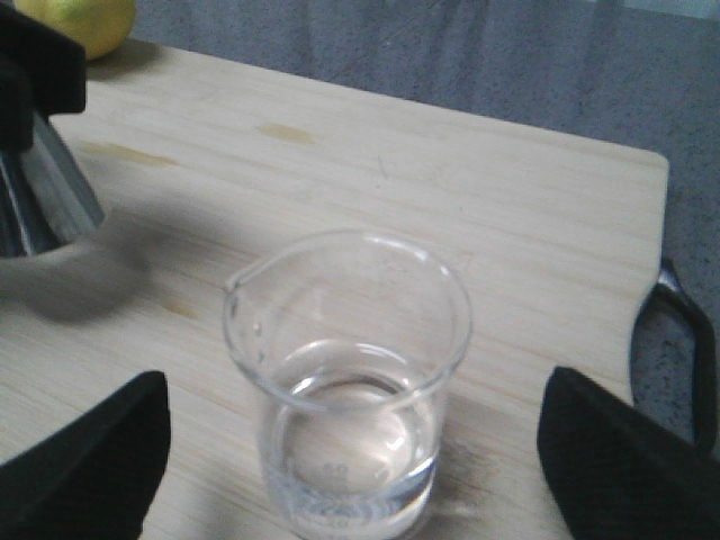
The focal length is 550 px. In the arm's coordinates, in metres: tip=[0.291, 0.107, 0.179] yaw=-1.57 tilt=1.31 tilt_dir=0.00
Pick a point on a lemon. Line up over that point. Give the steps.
Lemon: at (98, 23)
Spot straight below the gripper: (370, 499)
Gap right in the picture ≈ -0.146 m
Gap up in the picture ≈ 0.265 m
Picture right, in the arm's axes = (cos(yaw), sin(yaw)) = (cos(-1.57), sin(-1.57)) = (0.001, -1.000)
Picture up, in the arm's axes = (-sin(yaw), cos(yaw)) = (1.000, 0.001)
Move = gap right × picture right + gap up × picture up = -0.146 × (0.001, -1.000) + 0.265 × (1.000, 0.001) = (0.265, 0.146) m
Target = tip + move = (0.291, 0.107) + (0.265, 0.146) = (0.556, 0.253) m
Length of the move = √(0.265² + 0.146²) = 0.303 m
Already lined up (within 0.02 m)? 0.303 ≥ 0.02, so no
